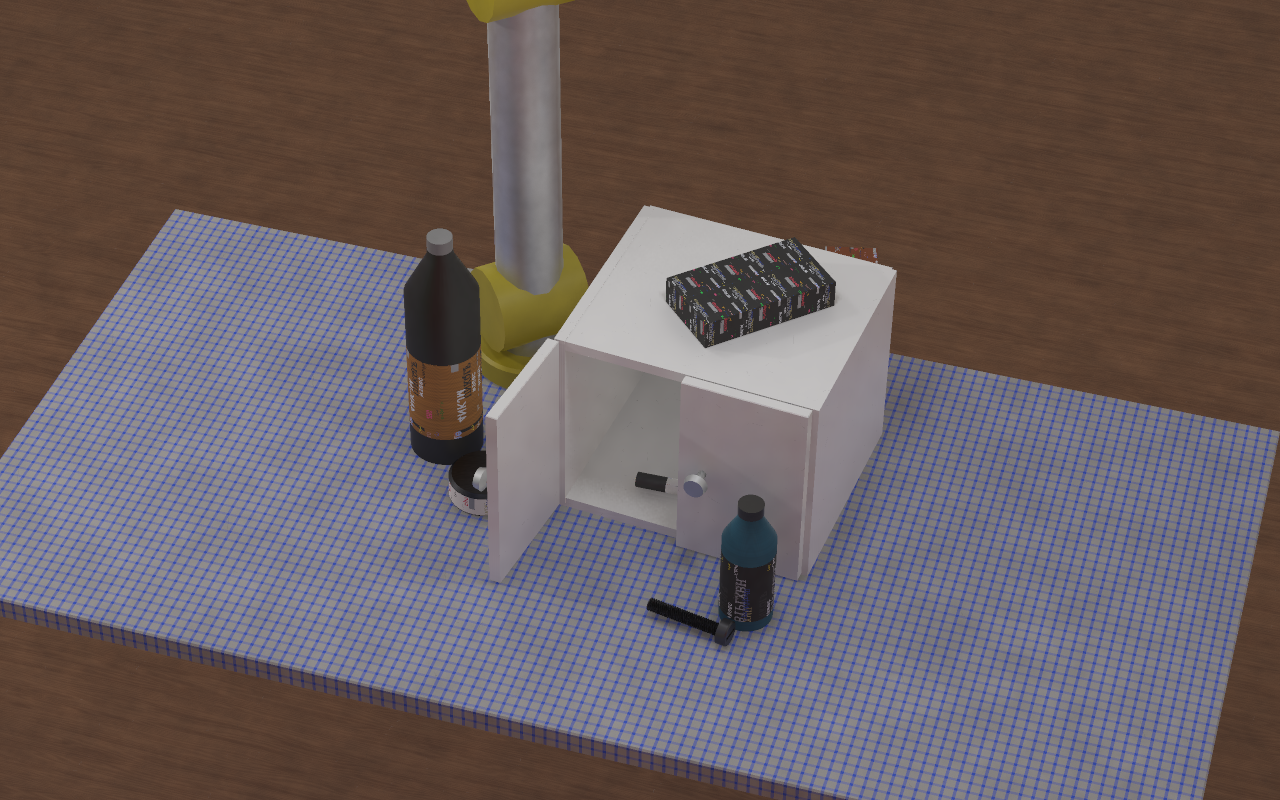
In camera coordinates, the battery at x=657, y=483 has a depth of 3.48 m.
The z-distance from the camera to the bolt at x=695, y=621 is 3.32 m.
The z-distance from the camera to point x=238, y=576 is 3.39 m.
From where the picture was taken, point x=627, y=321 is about 3.35 m away.
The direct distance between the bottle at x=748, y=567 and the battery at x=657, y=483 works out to 0.25 m.
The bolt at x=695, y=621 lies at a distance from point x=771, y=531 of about 0.14 m.
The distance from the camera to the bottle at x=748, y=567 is 3.27 m.
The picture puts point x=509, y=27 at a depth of 3.34 m.
